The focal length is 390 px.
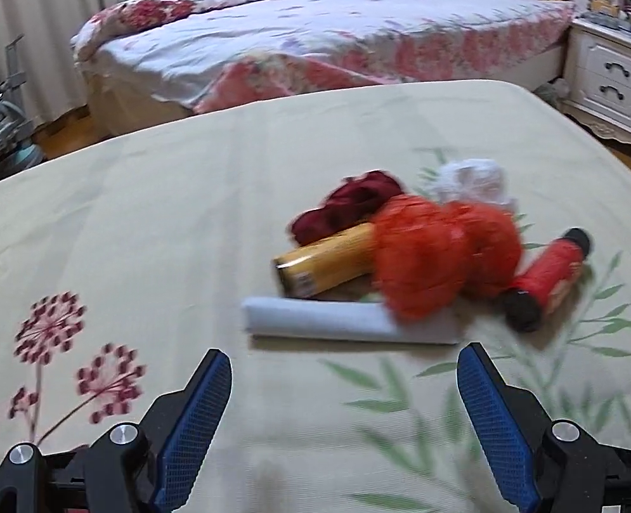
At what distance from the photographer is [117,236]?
24.1 cm

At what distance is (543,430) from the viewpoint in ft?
0.232

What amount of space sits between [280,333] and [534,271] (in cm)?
11.7

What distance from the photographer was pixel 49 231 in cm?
25.8

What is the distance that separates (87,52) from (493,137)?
150.2 cm

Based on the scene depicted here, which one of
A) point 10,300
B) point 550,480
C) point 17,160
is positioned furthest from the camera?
point 17,160

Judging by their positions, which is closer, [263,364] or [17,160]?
[263,364]

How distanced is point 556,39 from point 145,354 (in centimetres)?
175.6

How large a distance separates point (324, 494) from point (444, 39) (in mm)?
924

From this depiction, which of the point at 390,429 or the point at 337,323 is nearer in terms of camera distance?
the point at 390,429

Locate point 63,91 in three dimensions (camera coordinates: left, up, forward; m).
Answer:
(1.744, 1.112, 2.081)

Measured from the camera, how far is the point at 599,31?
111.0cm

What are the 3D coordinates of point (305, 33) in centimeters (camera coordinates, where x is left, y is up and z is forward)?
(2.3, 39.4, 60.9)

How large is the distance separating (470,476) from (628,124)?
1885 millimetres

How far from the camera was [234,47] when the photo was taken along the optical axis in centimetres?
59.5

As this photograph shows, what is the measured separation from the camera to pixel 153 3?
3.178 ft

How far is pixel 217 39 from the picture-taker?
2.200 feet

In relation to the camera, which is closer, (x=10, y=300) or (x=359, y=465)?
(x=359, y=465)

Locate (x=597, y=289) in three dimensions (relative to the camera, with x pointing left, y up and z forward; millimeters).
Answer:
(-149, -18, 167)

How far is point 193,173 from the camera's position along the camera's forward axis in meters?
0.285

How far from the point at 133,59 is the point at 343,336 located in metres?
0.978

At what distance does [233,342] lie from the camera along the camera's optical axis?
0.174 m

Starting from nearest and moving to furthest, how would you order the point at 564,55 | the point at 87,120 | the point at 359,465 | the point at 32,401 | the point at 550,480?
1. the point at 550,480
2. the point at 359,465
3. the point at 32,401
4. the point at 564,55
5. the point at 87,120
